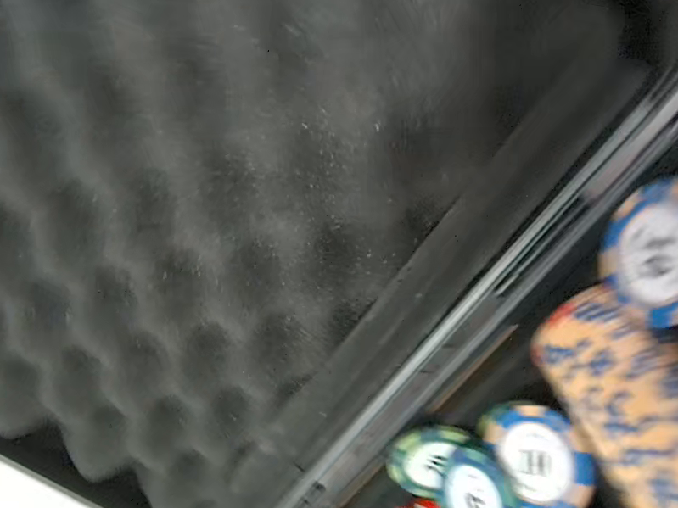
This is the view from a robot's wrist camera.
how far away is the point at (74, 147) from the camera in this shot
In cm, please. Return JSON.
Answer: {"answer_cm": 23.9}
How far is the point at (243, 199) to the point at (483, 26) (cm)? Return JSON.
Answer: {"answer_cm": 10.8}
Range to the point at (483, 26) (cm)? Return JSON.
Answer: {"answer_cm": 20.3}
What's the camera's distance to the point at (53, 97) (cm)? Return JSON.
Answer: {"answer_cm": 23.1}
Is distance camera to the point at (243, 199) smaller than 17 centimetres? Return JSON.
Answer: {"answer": false}
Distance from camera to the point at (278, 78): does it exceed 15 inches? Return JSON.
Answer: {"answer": false}
